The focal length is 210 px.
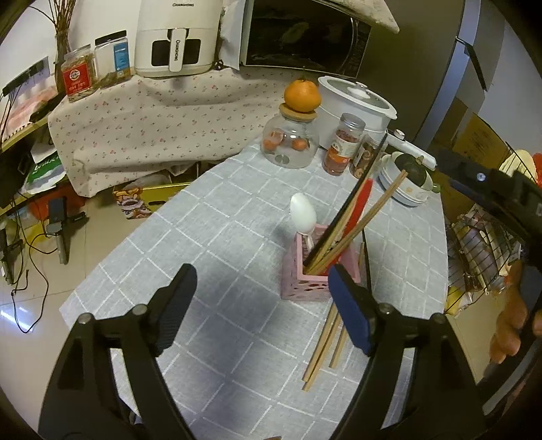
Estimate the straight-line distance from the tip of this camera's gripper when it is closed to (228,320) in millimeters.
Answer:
171

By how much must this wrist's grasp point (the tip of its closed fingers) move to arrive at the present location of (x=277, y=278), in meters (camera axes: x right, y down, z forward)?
(0.024, 0.062, 0.174)

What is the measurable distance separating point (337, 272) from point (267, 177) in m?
0.354

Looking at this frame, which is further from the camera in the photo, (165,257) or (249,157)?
(249,157)

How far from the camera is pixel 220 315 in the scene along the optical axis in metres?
0.257

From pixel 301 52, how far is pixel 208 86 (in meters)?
0.283

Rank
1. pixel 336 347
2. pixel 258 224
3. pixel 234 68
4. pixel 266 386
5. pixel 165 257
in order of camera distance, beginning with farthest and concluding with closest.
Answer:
pixel 234 68 → pixel 258 224 → pixel 165 257 → pixel 336 347 → pixel 266 386

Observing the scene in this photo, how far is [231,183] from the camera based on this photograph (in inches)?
16.25

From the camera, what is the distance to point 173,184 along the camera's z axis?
1.844 ft

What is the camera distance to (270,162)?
47.3 centimetres

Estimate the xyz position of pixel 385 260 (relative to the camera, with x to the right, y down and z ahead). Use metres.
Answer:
(0.241, 0.090, 0.348)

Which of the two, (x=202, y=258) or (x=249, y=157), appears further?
(x=249, y=157)

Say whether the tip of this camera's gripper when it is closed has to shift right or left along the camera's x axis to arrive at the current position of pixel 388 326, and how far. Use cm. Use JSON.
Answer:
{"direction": "right", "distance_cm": 4.9}

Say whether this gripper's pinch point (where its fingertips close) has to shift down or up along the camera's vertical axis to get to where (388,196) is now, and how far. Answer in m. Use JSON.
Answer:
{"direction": "up", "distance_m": 0.055}

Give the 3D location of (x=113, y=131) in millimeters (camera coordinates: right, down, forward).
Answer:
(-404, -226, 432)

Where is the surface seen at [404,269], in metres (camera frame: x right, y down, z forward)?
(0.289, 0.113, 0.338)

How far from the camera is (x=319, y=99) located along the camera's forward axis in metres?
0.377

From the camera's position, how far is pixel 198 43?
15.05 inches

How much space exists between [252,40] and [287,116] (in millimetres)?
242

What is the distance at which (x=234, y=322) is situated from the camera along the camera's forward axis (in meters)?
0.254

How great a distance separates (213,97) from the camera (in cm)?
51.1

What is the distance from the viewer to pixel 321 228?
253 mm

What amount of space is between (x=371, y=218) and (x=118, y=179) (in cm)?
64.4

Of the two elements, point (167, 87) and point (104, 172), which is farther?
point (104, 172)

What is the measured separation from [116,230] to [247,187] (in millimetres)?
499

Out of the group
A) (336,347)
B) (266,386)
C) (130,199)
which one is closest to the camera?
(266,386)

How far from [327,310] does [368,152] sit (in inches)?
14.41
